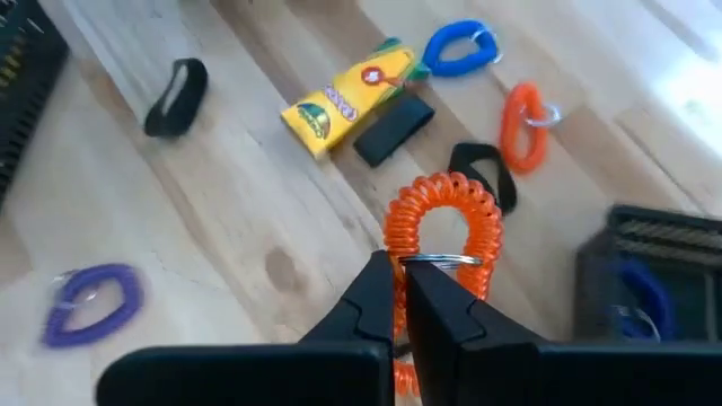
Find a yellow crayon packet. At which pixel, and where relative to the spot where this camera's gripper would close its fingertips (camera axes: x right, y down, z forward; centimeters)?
(341, 99), offset (-2.8, -8.3, 12.2)

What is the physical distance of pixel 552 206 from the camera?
237mm

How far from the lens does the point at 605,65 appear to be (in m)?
0.265

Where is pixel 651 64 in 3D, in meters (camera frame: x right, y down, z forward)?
(0.208, -0.101, 0.266)

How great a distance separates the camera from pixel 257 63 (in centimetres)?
25.8

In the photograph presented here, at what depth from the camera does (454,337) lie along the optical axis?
0.198ft

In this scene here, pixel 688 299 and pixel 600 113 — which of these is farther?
pixel 600 113

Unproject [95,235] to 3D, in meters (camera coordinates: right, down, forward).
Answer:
(-0.170, 0.020, 0.224)

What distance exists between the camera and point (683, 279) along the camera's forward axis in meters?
0.223

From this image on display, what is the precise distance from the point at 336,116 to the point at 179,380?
8.10 inches

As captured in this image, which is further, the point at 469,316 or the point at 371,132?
the point at 371,132

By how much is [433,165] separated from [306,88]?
4.05 inches

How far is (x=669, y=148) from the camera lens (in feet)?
0.819

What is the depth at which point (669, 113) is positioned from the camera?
0.257m

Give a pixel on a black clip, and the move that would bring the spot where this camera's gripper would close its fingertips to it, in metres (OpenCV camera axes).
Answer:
(394, 126), offset (0.005, -0.066, 0.121)

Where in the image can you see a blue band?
(461, 51)

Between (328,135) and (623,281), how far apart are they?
0.661 feet

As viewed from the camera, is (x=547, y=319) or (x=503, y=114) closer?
(x=547, y=319)

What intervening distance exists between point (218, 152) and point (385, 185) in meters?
0.112

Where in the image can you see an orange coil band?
(442, 230)

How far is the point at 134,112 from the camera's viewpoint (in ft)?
0.806
